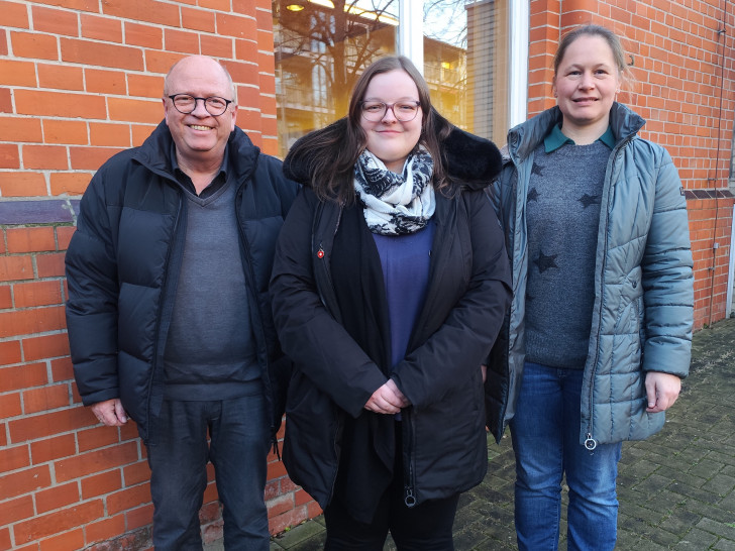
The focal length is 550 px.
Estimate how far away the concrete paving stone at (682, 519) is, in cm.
294.9
